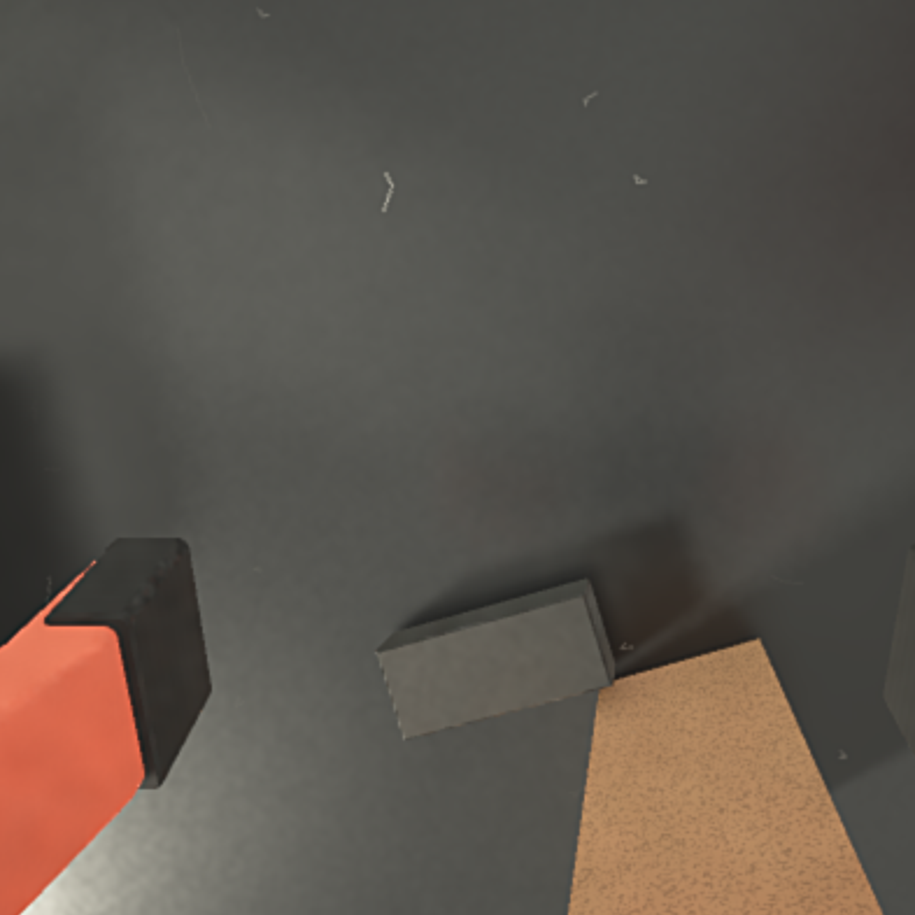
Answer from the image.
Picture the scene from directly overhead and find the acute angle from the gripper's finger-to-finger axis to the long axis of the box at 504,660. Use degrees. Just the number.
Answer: 17
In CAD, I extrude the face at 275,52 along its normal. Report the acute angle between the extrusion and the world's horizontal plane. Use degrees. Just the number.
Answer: 90
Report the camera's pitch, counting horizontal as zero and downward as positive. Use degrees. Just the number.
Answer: 78
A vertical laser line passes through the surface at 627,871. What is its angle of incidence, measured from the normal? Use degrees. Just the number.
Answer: 90
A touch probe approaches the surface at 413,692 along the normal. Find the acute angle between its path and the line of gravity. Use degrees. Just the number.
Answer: 0
